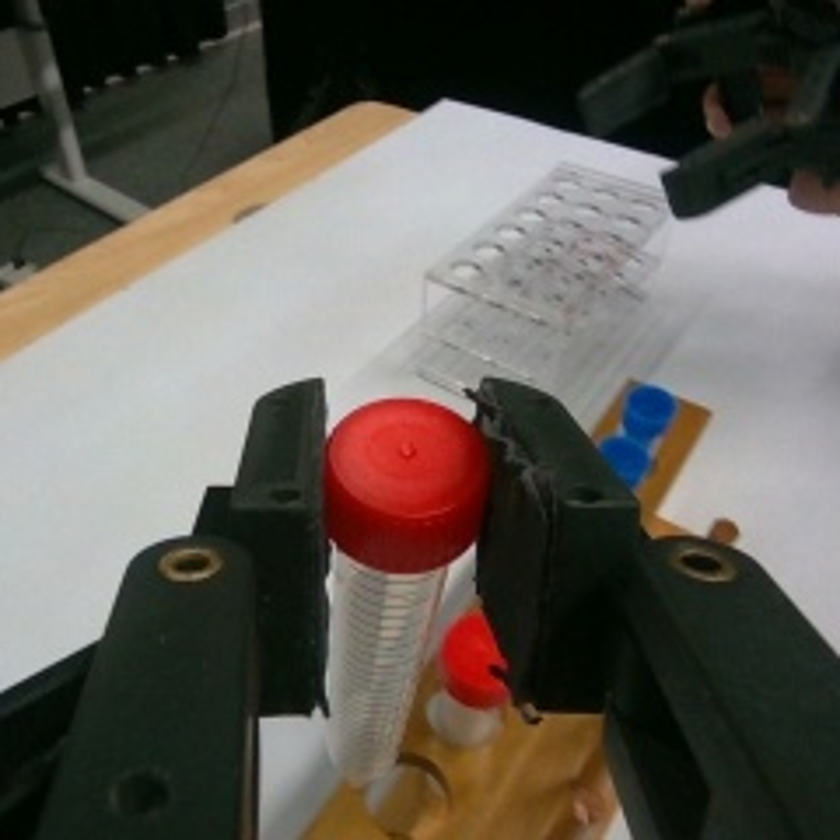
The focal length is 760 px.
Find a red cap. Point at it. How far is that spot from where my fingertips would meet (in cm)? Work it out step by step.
Where the fingertips would meet: at (393, 471), depth ≈ 11.4 cm
Red cap: at (404, 460), depth ≈ 9.1 cm
Ahead = object depth - fingertip depth = 9.1 - 11.4 = -2.3 cm
Right of the fingertips ≈ -0.1 cm
Down from the fingertips ≈ -0.3 cm
Distance = sqrt(ahead^2 + right^2 + down^2) = sqrt((-2.3)^2 + (-0.1)^2 + (-0.3)^2) = 2.3 cm
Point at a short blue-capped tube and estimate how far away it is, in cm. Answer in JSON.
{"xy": [635, 453], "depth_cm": 23.9}
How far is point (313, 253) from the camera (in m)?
0.552
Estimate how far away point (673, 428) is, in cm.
29.5
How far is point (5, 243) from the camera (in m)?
1.795
